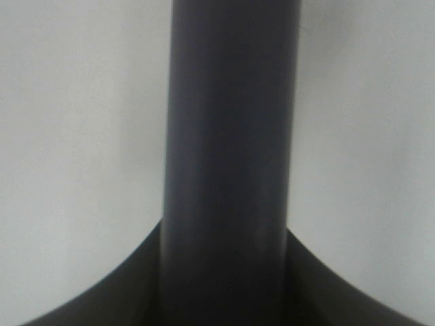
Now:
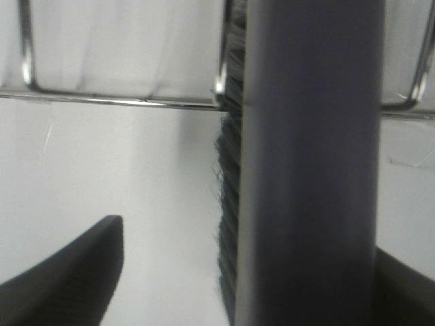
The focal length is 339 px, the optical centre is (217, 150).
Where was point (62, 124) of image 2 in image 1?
out of view
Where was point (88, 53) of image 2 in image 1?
out of view
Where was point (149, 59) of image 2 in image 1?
out of view
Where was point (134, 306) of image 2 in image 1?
[98, 117]
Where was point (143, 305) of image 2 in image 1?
[108, 117]
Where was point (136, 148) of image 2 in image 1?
out of view
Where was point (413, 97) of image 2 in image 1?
out of view
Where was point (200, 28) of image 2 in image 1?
out of view
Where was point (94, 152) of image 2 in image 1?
out of view
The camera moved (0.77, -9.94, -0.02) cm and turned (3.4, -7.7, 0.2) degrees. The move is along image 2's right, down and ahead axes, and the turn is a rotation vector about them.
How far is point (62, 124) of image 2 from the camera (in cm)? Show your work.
Same point in image 1: out of view, so can't triangulate
Estimated depth: about 18.1 cm
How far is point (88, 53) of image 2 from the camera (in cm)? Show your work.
Same point in image 1: out of view, so can't triangulate
Estimated depth: about 17.3 cm
